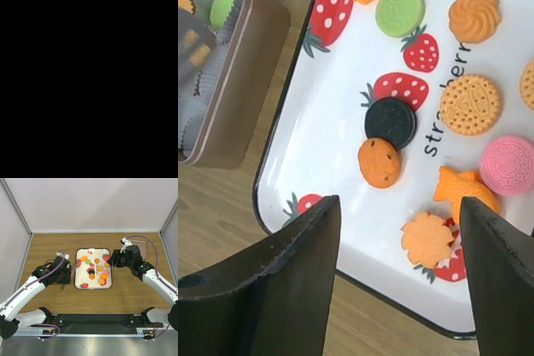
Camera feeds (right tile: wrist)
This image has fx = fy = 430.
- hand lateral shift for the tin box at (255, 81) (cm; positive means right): -14
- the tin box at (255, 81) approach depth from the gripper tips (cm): 24
